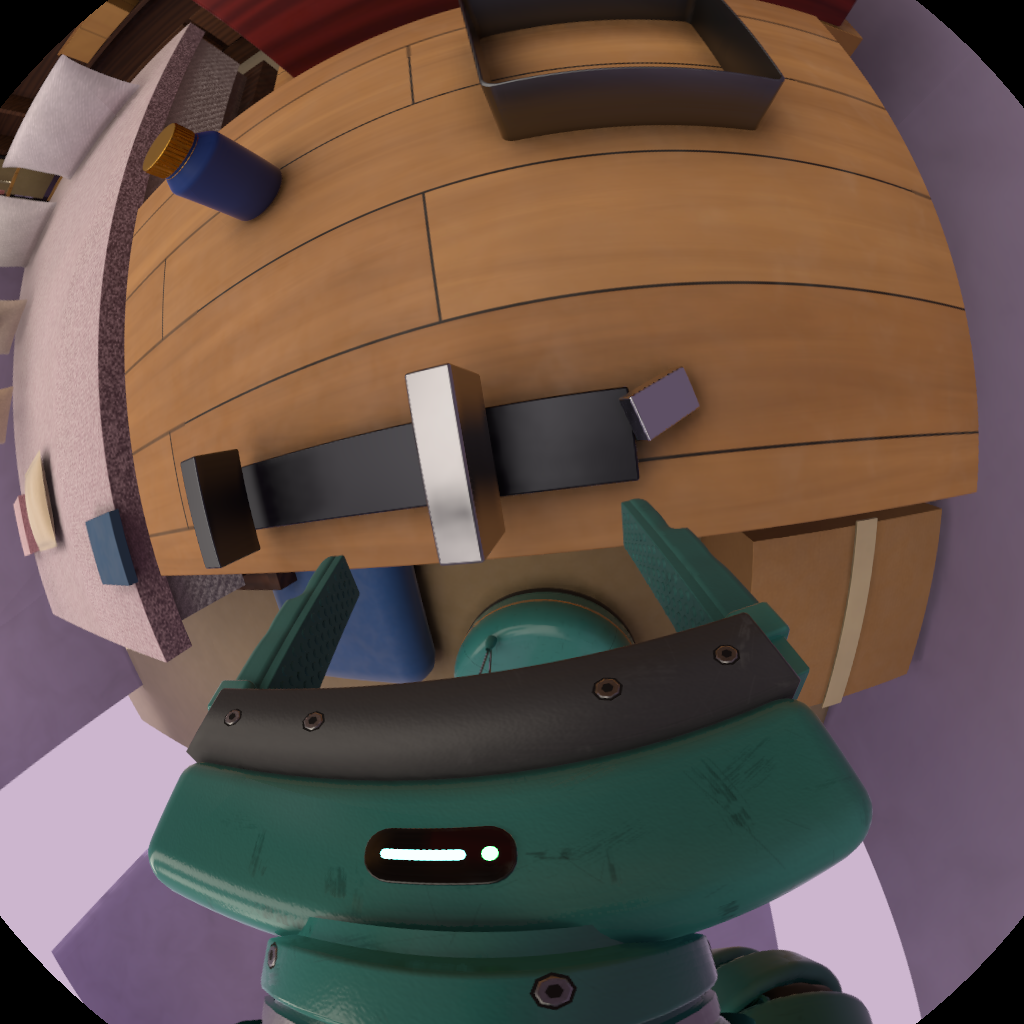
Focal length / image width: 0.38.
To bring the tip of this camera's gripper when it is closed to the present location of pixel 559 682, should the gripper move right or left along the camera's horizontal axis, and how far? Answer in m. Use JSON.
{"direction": "right", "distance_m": 0.019}

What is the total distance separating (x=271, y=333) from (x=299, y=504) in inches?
6.37

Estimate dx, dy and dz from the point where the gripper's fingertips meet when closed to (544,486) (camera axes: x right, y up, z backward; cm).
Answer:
(3.2, 3.2, -10.0)

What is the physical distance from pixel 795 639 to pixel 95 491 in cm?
159.2

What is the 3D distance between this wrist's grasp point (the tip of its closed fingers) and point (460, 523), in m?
0.044

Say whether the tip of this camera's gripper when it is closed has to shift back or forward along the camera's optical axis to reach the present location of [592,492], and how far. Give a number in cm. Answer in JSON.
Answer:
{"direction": "forward", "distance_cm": 11.7}

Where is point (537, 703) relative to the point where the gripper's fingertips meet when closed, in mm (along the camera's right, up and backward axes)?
(15, -14, 96)

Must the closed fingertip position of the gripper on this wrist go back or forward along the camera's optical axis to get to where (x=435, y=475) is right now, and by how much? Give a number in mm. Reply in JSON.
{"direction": "forward", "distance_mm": 37}

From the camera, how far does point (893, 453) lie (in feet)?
0.690

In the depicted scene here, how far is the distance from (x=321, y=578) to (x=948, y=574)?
1.174m

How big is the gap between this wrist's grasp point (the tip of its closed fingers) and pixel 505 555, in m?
0.141

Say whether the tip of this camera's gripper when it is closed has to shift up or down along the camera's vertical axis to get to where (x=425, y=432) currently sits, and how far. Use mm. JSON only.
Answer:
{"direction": "up", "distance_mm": 54}

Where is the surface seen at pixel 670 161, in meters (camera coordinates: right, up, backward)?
(0.119, 0.263, -0.195)

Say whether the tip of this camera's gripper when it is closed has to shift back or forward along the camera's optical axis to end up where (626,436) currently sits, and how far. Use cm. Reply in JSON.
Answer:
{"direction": "forward", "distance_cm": 8.2}

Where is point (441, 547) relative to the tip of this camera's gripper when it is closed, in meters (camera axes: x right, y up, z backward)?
(-0.024, -0.003, -0.046)

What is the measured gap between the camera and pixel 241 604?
1421 mm

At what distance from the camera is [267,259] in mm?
269

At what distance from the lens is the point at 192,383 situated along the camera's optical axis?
1.037 feet

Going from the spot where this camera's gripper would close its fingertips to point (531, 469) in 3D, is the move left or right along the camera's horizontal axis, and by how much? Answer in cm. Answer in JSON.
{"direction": "right", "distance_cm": 2.4}

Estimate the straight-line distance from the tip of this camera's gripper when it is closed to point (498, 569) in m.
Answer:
0.998
